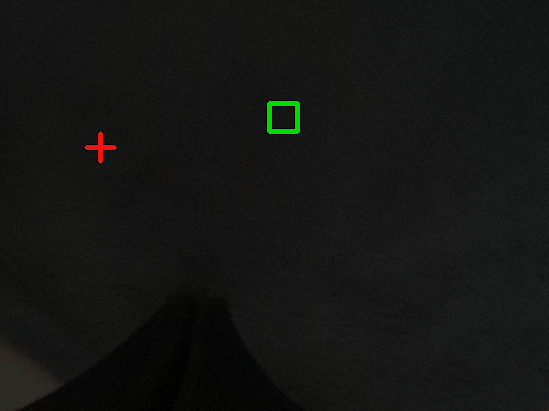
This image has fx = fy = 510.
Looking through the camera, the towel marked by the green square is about 4.9 in away.
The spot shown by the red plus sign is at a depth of 4.3 in.
